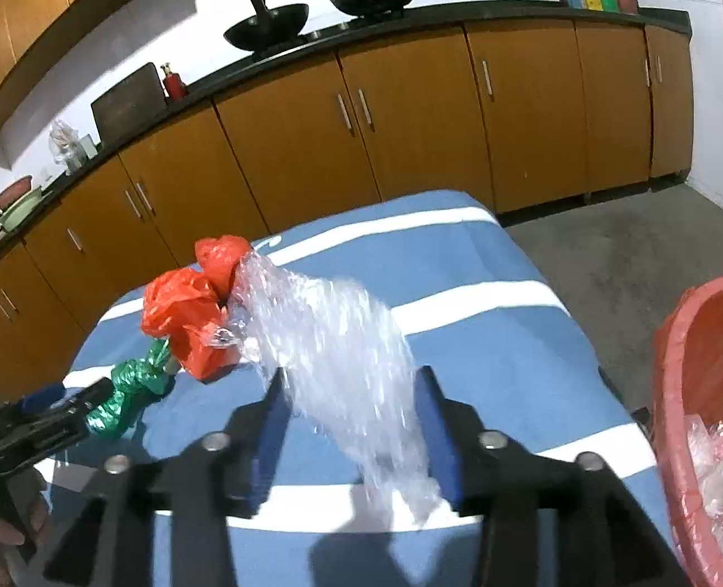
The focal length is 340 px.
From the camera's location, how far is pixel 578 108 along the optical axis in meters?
0.859

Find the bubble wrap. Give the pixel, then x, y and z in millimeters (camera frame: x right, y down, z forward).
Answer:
(340, 353), at (-8, 22, 124)

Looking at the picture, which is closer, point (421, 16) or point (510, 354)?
point (510, 354)

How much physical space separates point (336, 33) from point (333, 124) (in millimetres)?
284

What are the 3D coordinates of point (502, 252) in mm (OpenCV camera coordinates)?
(119, -34, 270)

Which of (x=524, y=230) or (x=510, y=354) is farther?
(x=524, y=230)

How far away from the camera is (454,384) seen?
0.189 m

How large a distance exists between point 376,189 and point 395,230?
0.736 m

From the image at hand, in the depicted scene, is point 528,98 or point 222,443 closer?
point 222,443

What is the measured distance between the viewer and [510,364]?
0.184 meters

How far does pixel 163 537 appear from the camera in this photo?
144mm

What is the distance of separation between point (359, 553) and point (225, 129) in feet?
3.373

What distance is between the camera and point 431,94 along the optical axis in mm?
850

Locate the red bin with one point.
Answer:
(691, 376)

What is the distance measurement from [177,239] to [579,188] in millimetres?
1473

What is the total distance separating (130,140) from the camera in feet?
2.691

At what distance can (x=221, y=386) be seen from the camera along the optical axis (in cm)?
24.4

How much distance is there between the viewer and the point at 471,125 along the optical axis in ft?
2.982

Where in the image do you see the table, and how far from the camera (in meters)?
(496, 320), 0.211 meters

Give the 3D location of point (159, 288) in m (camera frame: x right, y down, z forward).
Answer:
(-0.174, -0.004, 0.258)
